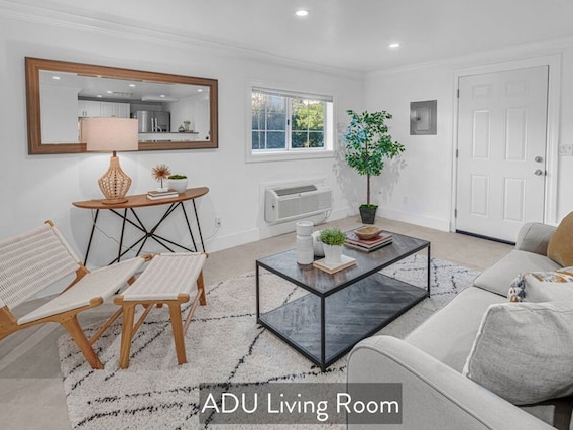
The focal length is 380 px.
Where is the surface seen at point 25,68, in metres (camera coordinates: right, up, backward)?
(-1.97, 1.11, -2.98)

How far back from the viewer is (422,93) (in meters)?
5.02

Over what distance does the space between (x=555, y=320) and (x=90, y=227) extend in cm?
345

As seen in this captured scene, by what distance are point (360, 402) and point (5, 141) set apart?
3.14 meters

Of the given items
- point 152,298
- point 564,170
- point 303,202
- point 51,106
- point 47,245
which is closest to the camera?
point 152,298

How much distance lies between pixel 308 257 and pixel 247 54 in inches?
110

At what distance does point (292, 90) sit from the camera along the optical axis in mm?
4817

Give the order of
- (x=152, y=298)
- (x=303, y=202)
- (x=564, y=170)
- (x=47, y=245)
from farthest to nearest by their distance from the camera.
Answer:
(x=303, y=202), (x=564, y=170), (x=47, y=245), (x=152, y=298)

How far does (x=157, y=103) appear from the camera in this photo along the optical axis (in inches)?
145

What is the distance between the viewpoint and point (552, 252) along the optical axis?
7.41 ft

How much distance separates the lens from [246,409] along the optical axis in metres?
1.80

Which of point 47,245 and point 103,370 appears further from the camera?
point 47,245

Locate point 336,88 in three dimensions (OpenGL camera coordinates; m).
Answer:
(0.70, 1.77, -5.35)

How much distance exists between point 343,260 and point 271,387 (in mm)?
855

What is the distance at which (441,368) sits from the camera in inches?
41.8

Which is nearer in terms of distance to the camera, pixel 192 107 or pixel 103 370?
pixel 103 370

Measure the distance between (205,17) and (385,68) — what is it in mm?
2977

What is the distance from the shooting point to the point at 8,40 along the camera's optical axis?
2.91 metres

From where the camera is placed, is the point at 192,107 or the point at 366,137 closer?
the point at 192,107

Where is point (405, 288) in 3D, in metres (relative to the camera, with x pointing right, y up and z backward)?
(0.94, -0.58, -3.00)

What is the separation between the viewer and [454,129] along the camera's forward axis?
15.6ft

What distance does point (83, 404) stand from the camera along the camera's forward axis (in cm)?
185

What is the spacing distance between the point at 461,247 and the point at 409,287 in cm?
159
